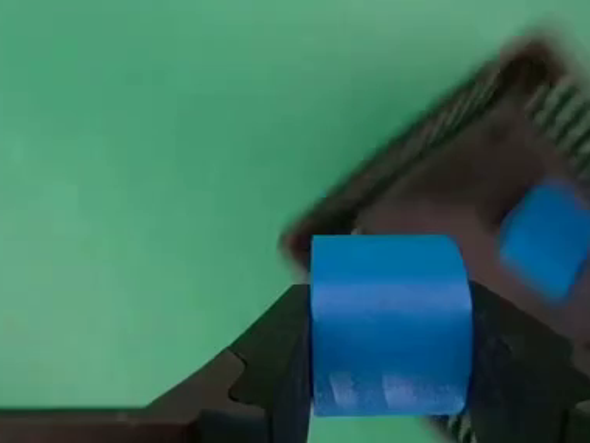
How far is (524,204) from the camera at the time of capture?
0.612 ft

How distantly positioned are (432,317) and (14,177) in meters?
0.250

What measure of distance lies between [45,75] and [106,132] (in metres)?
0.041

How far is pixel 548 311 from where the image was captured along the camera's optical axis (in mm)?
201

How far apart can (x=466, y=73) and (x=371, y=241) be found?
0.406 feet

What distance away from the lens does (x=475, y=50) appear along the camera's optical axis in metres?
0.191

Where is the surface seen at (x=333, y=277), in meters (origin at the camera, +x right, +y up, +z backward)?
(0.007, -0.010, -0.092)

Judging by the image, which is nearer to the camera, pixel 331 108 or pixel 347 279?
pixel 347 279

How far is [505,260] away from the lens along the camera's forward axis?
18.3cm

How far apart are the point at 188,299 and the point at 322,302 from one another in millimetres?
177

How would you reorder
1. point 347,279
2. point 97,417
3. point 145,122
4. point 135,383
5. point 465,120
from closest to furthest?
1. point 97,417
2. point 347,279
3. point 465,120
4. point 145,122
5. point 135,383

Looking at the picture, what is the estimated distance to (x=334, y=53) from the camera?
0.679 feet

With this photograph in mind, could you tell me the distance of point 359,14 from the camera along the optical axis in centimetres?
20.0

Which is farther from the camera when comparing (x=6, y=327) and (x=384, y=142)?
(x=6, y=327)

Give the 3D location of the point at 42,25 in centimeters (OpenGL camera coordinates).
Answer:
(-11.9, 9.3, -24.2)

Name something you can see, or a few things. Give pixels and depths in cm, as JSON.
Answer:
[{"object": "small blue block", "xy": [390, 322], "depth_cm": 8.8}]

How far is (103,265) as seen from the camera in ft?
0.869

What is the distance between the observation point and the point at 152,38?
0.748ft
